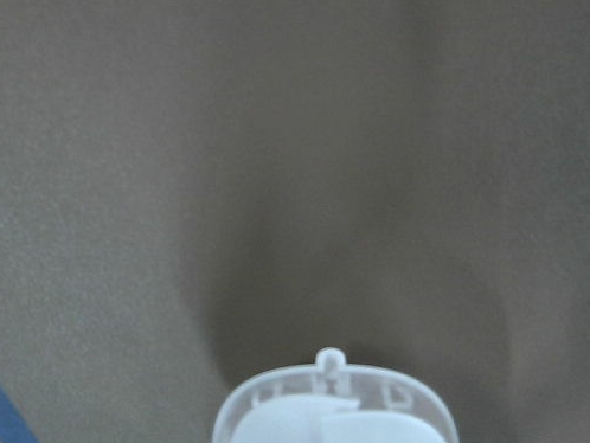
The spot at pixel x=178, y=178 appears at a camera distance of 116mm.
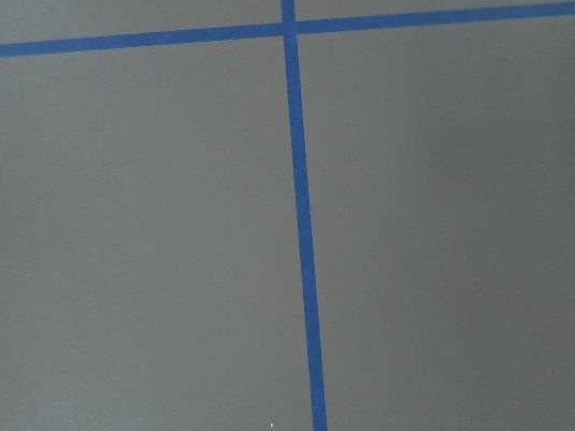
The spot at pixel x=282, y=237 appears at a camera distance of 361mm.
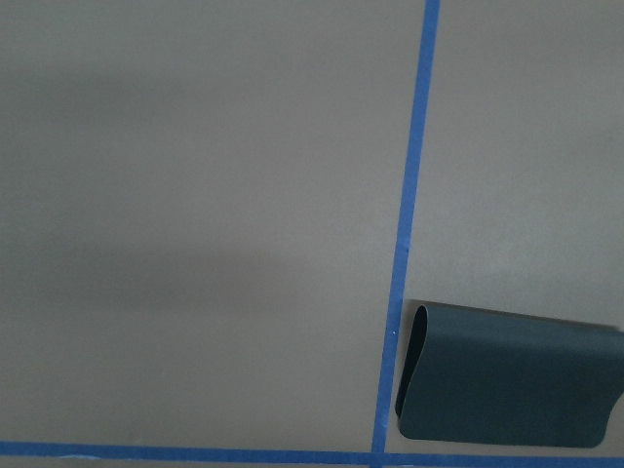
The spot at pixel x=249, y=121 appears at a camera distance of 294mm.
